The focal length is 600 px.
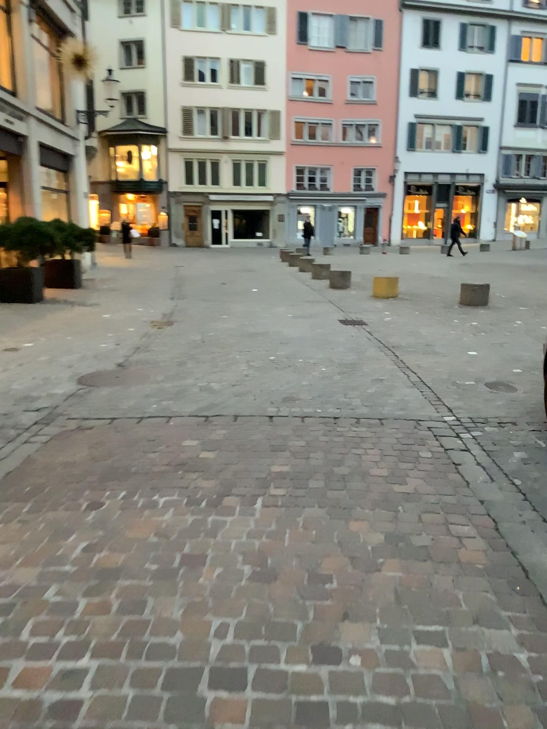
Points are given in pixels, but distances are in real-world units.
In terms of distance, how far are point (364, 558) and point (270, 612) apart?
55 centimetres

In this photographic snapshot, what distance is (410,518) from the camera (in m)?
2.86

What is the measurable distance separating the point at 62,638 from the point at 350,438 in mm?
2342

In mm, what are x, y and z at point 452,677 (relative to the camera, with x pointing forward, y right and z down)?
(1821, 545, 970)

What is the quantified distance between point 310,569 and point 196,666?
682 millimetres

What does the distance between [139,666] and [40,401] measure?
3.35 metres

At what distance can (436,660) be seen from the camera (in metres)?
1.89

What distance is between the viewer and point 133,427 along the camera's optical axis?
4234 mm

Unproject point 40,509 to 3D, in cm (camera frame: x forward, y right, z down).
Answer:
(302, -116, 77)

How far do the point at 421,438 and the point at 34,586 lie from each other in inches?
101

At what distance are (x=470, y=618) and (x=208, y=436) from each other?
225 cm

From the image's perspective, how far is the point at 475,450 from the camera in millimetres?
3799

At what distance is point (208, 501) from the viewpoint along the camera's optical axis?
3.03m

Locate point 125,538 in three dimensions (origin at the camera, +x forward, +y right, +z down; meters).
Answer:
(2.67, -0.65, 0.80)

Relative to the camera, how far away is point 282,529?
8.95 ft

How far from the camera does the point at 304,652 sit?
1.91 m

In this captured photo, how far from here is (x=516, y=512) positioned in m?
2.95

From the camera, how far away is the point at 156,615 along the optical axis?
211 centimetres
